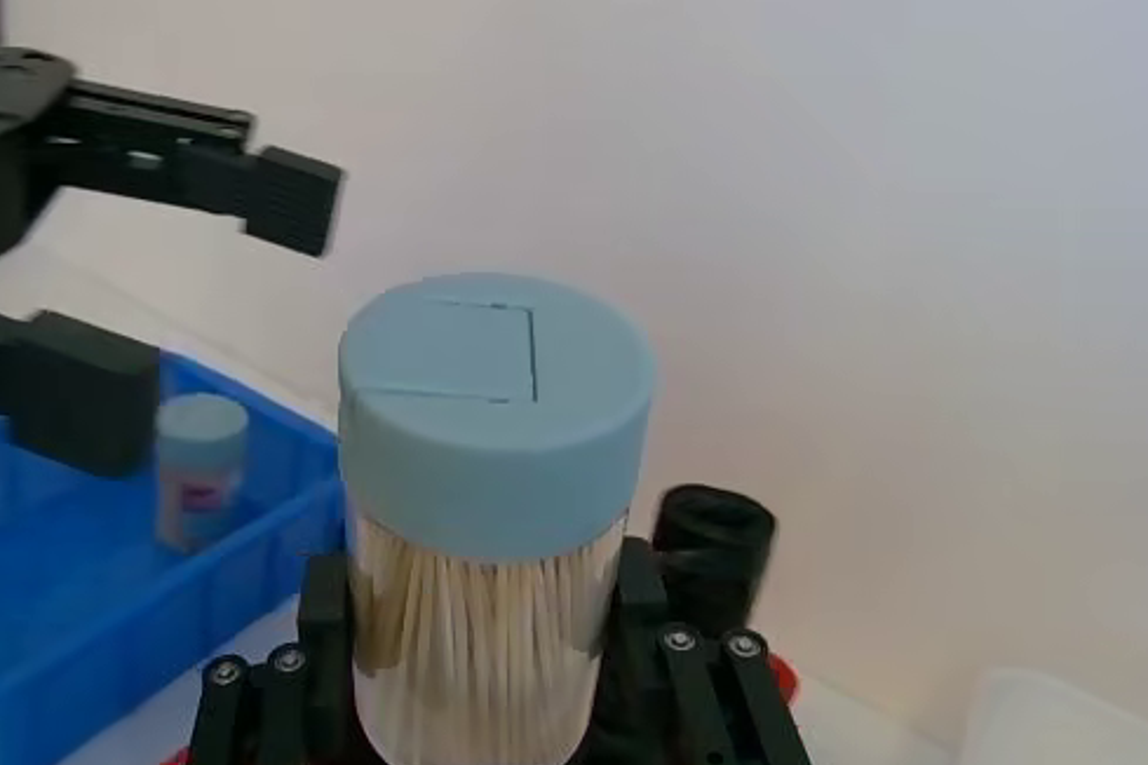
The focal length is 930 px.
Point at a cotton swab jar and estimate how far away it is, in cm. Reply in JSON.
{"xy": [494, 388], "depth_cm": 12.3}
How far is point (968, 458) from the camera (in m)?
0.443
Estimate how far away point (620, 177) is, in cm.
51.1
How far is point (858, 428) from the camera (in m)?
0.470
